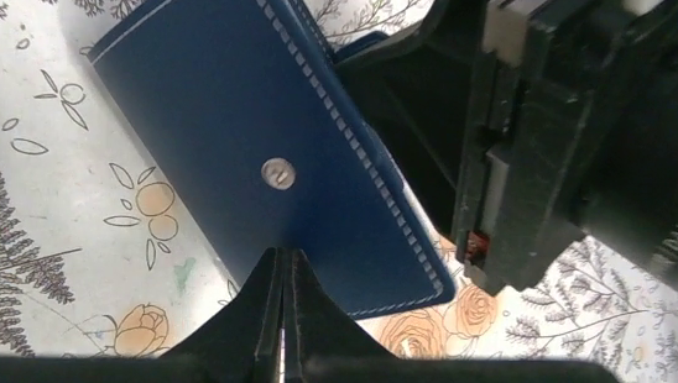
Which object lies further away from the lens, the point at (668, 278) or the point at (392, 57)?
The point at (392, 57)
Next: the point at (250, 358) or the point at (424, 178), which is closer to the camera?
The point at (250, 358)
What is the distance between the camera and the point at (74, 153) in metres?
0.157m
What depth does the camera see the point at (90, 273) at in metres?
0.160m
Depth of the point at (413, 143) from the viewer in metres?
0.166m
